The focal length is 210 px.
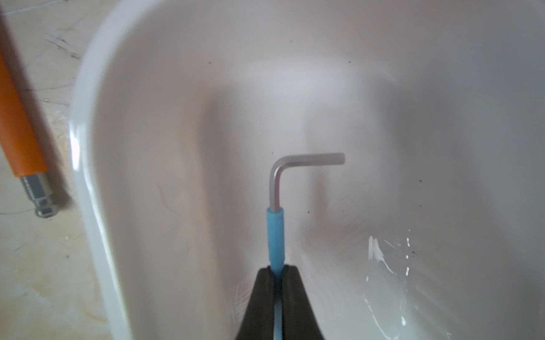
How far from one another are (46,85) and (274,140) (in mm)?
120

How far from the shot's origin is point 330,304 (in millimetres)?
146

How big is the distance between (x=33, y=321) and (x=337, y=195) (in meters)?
0.192

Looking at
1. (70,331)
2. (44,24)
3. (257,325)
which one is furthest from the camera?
(70,331)

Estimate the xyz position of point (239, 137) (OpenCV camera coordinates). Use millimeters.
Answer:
(-18, -17, 114)

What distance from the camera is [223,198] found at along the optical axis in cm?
12.0

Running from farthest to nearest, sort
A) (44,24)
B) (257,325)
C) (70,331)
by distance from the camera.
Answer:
(70,331)
(44,24)
(257,325)

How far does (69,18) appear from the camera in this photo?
0.339 feet

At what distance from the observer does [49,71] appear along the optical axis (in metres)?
0.105

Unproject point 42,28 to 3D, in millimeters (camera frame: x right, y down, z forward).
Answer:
(-113, -65, 102)

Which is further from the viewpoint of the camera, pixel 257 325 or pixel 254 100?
pixel 254 100

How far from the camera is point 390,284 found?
0.149 m

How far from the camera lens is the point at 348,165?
129 millimetres

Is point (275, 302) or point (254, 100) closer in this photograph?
point (275, 302)

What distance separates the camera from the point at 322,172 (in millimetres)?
128

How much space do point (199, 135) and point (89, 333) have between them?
5.24 inches

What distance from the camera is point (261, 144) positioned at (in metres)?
0.118

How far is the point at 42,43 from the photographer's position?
10.3 cm

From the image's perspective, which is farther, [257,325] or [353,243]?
[353,243]

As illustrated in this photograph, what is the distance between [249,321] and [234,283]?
71 mm

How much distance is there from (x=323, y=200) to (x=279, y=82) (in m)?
0.071

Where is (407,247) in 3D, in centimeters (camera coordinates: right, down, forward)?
(9.2, 5.0, 14.2)

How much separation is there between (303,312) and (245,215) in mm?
64
